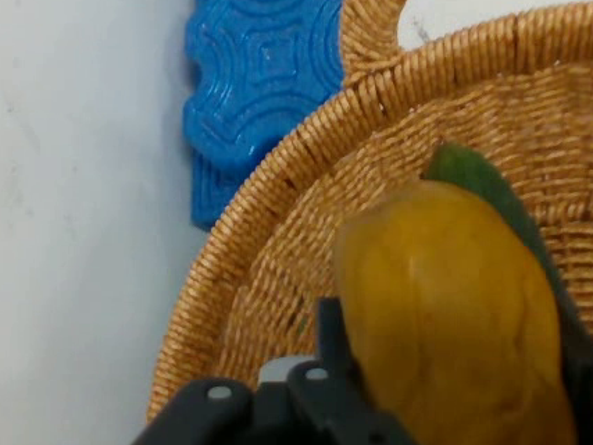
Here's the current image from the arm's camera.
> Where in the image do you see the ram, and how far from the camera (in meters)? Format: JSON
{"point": null, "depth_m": null}
> Which is closer: the point at 195,49, the mango @ 454,331? Format: JSON
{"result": "mango @ 454,331"}
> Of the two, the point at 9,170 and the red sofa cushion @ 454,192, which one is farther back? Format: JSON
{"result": null}
> How far away does the point at 529,266 sit from the point where this was shot (meters)? Round it. Format: JSON
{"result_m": 0.17}
